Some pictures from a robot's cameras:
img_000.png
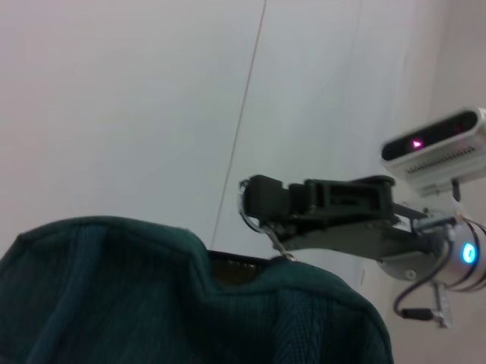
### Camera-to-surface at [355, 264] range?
The range from the camera to the surface at [355, 264] is 1154 mm.

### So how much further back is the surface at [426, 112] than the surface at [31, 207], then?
How much farther the surface at [426, 112] is than the surface at [31, 207] from the camera: 1034 mm.

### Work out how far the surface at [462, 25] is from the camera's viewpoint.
The surface at [462, 25] has a depth from the camera of 1511 mm.

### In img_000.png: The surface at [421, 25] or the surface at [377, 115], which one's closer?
Comparing the surface at [377, 115] and the surface at [421, 25], the smaller distance from the camera belongs to the surface at [377, 115].

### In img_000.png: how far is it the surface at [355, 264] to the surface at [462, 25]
Measured in 3D, the distance from the surface at [355, 264] to the surface at [462, 25] is 911 mm.

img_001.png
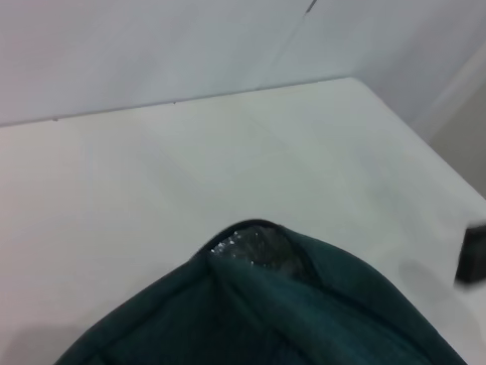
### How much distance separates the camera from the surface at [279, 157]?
The depth of the surface at [279, 157] is 623 mm.

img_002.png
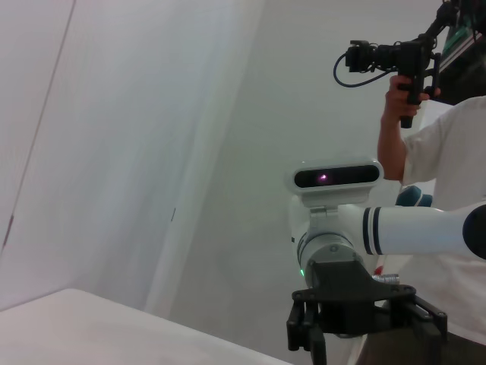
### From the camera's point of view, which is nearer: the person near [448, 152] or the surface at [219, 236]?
Looking at the person near [448, 152] and the surface at [219, 236], what sits nearer the lens is the person near [448, 152].

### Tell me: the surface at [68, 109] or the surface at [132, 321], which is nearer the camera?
The nearer to the camera, of the surface at [68, 109] and the surface at [132, 321], is the surface at [68, 109].

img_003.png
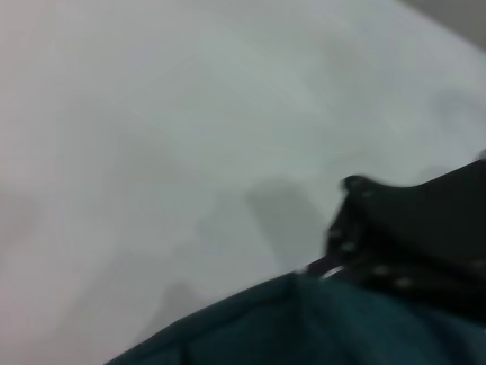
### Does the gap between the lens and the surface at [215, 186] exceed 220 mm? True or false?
True.

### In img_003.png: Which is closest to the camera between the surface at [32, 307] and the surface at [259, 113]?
When the surface at [32, 307] and the surface at [259, 113] are compared by distance to the camera, the closer is the surface at [32, 307].

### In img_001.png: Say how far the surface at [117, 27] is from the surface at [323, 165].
The Euclidean distance from the surface at [117, 27] to the surface at [323, 165] measures 290 mm.

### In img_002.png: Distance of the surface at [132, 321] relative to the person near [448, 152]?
The person near [448, 152] and the surface at [132, 321] are 761 mm apart.

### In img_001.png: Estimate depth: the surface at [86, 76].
The distance between the camera and the surface at [86, 76] comes out to 472 mm.

